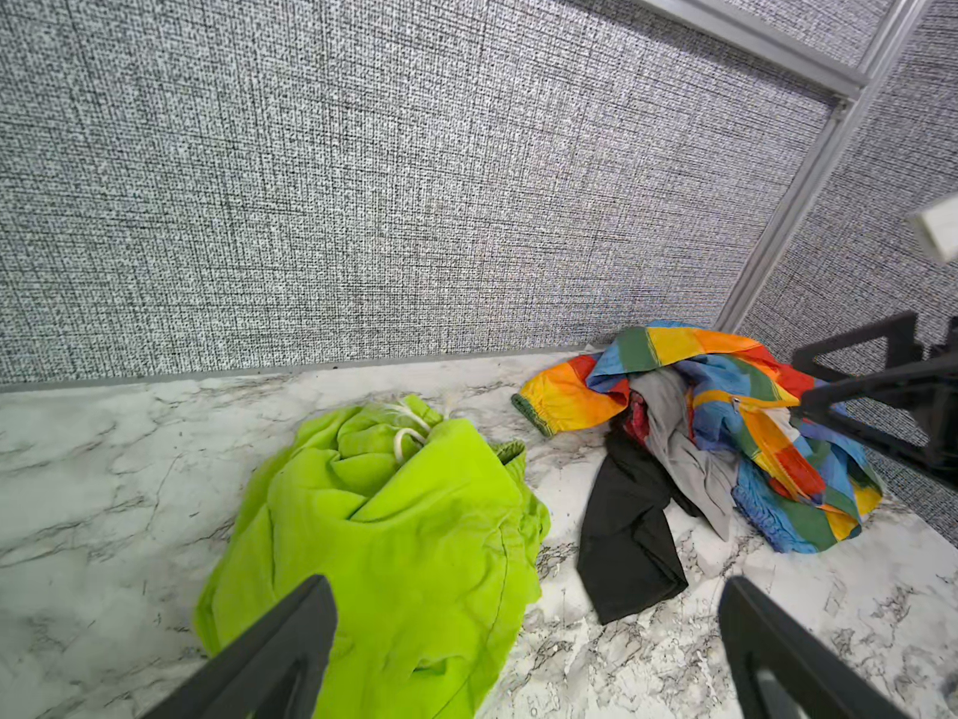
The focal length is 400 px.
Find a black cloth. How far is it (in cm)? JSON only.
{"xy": [631, 572], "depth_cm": 40.9}
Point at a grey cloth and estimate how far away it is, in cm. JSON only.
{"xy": [703, 472], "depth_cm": 50.2}
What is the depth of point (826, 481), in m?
0.527
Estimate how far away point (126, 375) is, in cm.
46.3
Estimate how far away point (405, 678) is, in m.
0.251
